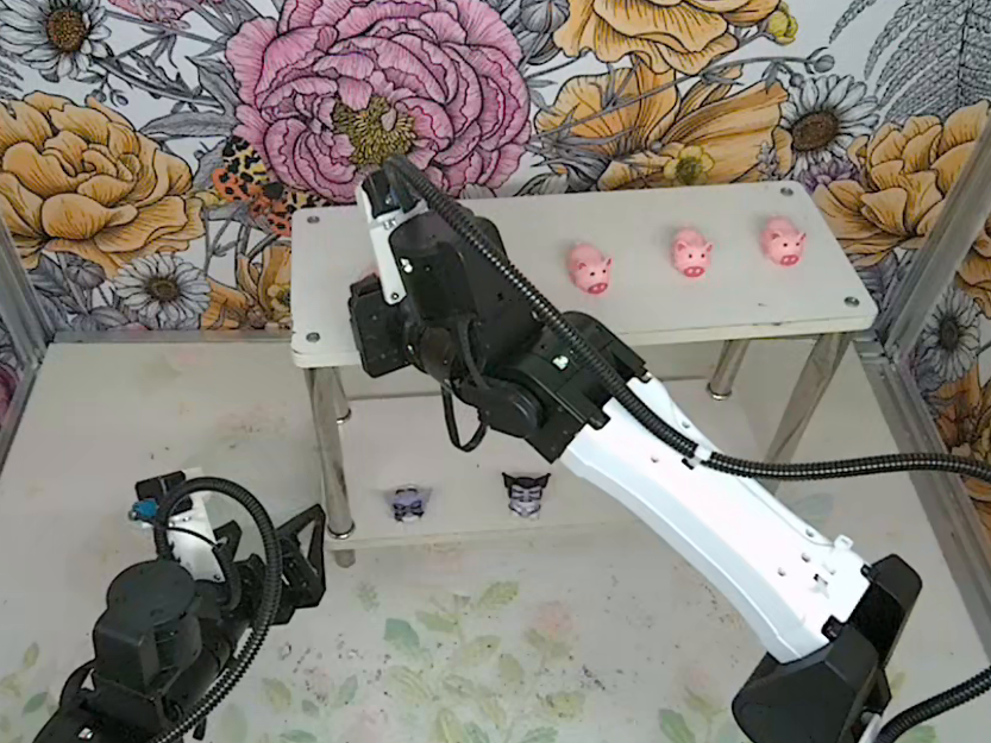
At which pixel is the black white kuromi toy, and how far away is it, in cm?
(522, 496), 93.8 cm
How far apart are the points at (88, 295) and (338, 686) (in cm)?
64.4
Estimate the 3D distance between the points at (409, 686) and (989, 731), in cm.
57.4
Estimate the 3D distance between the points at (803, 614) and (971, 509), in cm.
78.0
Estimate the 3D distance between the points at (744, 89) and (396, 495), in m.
0.591
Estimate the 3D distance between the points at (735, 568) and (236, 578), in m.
0.371
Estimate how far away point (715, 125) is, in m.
1.035
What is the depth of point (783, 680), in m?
0.515
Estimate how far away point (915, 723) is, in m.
0.544
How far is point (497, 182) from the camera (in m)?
1.088
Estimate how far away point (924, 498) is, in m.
1.095
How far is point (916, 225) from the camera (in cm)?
115.0
